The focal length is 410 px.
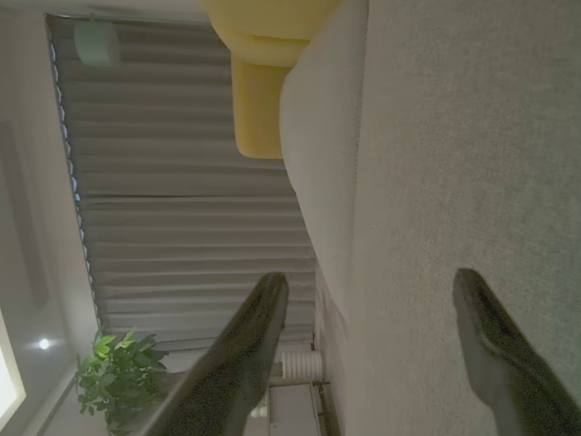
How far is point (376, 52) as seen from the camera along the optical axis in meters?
0.31

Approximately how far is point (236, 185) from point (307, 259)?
0.96 m

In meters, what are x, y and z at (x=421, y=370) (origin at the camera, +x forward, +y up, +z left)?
(0.205, -0.082, -0.069)

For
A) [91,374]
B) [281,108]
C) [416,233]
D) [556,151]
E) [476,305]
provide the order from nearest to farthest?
[476,305] < [556,151] < [416,233] < [281,108] < [91,374]

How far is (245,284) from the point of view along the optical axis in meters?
4.06

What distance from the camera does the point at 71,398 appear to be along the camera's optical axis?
3.72 m

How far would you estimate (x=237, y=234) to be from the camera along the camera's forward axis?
398.2 cm

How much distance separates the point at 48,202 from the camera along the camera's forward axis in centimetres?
379.6

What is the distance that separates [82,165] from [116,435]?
2193 millimetres

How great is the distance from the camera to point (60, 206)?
380.7 centimetres

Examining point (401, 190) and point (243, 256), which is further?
point (243, 256)

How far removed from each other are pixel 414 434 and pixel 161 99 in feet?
12.39

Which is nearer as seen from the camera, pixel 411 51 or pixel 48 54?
pixel 411 51

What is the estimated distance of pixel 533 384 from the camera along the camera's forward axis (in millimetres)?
63

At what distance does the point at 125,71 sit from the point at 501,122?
12.725 feet

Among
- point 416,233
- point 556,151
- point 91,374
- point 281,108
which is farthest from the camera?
point 91,374

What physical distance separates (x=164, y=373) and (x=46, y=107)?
2302 mm

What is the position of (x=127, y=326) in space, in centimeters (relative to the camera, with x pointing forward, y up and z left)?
(419.4, -105.6, 154.9)

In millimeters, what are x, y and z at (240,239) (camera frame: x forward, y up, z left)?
(3991, -206, 454)

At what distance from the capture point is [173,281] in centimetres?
408.3

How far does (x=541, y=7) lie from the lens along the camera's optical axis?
12.4 cm

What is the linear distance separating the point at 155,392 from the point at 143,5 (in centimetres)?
280.8

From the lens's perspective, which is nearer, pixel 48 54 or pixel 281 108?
pixel 281 108
